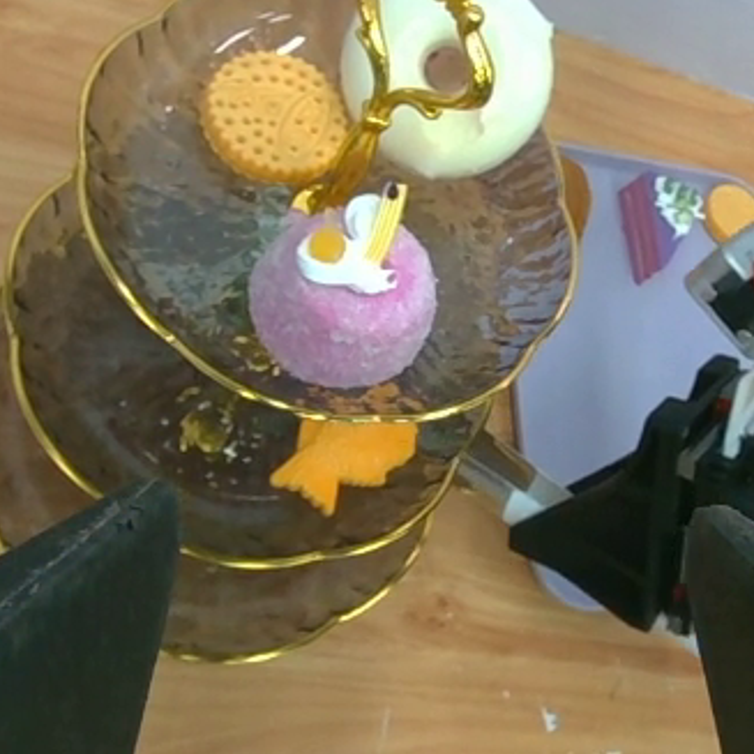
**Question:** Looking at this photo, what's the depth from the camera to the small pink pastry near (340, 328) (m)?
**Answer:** 0.283 meters

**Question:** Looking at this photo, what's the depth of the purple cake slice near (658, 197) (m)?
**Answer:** 0.649 meters

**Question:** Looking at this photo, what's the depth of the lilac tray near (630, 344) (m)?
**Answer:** 0.637 meters

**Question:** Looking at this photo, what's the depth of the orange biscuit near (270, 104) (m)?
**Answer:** 0.320 meters

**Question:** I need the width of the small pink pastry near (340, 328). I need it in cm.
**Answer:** 5.5 centimeters

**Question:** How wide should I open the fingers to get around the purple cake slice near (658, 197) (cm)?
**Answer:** 5.0 centimeters

